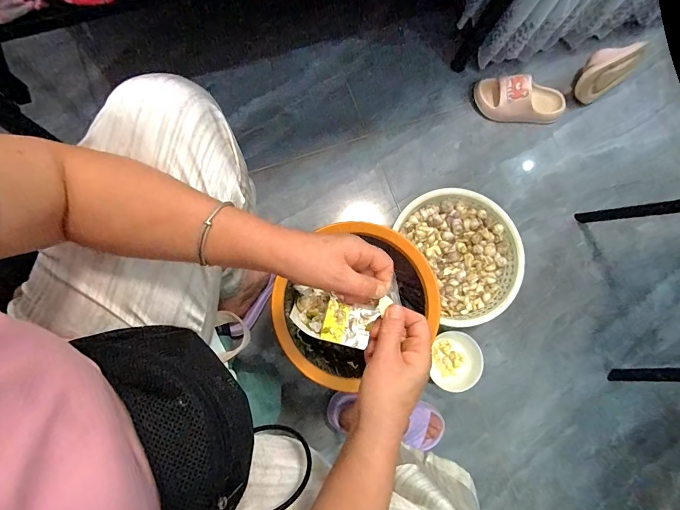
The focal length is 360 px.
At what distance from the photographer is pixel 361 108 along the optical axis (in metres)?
0.929

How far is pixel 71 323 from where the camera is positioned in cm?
39.4

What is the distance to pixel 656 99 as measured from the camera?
1.006 m

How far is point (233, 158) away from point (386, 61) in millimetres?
691

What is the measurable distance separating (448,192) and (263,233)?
1.834ft

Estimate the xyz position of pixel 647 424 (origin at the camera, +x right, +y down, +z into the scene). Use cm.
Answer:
(69.6, 38.3, 82.3)

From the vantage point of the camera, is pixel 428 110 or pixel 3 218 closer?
pixel 3 218

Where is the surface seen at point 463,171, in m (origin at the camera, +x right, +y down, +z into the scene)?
(0.312, -0.210, 0.919)

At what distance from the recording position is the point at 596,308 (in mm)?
877

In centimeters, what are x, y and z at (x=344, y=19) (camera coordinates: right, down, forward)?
(1.2, -60.7, 93.8)

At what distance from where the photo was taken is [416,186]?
90.5 cm

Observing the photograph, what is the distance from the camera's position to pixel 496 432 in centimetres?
80.7

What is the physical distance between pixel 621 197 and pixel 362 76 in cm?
73.4

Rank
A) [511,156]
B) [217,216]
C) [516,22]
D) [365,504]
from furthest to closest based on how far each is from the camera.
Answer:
[511,156] > [516,22] > [217,216] > [365,504]

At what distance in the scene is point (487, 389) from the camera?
829 millimetres

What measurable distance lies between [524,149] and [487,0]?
0.353 m

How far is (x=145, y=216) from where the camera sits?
322 mm

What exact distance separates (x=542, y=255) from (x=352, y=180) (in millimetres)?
501

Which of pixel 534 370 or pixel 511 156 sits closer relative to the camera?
pixel 534 370

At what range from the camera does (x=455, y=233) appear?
2.676 ft

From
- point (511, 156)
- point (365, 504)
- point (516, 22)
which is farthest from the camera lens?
point (511, 156)

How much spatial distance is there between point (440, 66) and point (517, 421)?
893 mm

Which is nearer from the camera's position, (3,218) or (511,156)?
(3,218)
